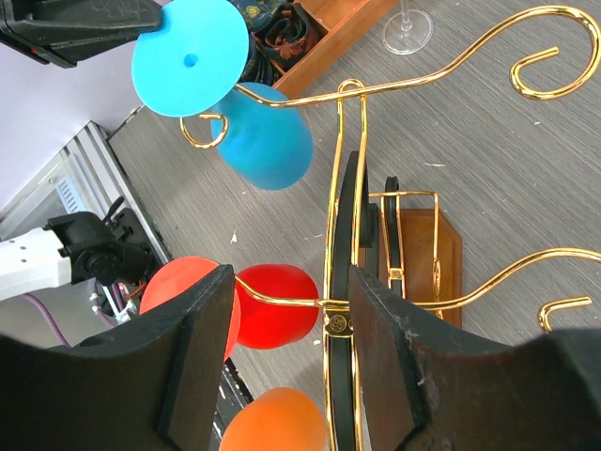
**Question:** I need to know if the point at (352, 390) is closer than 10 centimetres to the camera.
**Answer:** No

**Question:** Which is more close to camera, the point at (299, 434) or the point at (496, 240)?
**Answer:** point at (299, 434)

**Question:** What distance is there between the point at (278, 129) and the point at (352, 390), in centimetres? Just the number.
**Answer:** 19.7

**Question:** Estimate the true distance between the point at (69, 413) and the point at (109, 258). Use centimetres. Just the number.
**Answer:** 47.9

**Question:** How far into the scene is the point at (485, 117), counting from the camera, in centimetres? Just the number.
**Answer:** 45.5

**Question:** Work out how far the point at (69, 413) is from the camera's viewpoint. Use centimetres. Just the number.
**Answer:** 4.8

